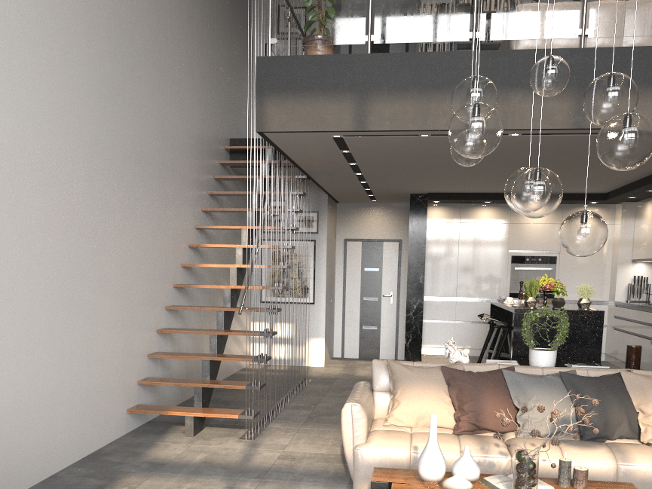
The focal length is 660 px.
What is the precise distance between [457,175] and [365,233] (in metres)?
3.57

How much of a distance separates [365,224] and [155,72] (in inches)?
213

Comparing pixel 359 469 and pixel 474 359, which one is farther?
pixel 474 359

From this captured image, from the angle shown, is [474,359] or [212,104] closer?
[212,104]

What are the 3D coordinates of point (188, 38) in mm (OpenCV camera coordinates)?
(-1503, -2209, 7640)

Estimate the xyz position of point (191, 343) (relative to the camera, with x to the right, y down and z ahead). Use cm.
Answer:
(-156, 114, 755)

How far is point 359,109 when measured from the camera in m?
5.63

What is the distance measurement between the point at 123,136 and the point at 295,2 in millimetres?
1820

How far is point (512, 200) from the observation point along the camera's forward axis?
3273 millimetres

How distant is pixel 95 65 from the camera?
5460mm

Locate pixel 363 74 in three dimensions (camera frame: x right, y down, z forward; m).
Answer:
(0.30, -1.35, 5.64)

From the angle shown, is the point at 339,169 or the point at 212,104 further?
the point at 212,104

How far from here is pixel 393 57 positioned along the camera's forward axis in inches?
221

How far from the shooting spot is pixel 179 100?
734cm

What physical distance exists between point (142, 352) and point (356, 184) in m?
4.03

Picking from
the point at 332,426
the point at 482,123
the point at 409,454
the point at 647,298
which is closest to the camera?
the point at 482,123

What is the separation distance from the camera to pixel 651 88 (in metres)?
5.34

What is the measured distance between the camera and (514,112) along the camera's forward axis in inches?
215

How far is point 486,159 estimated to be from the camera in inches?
271

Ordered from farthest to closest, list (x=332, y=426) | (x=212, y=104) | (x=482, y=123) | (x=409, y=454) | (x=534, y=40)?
(x=212, y=104)
(x=332, y=426)
(x=534, y=40)
(x=409, y=454)
(x=482, y=123)

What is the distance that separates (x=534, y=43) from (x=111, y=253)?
3828 millimetres

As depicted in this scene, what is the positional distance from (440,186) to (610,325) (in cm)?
331

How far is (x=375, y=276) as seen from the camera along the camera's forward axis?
11.3m
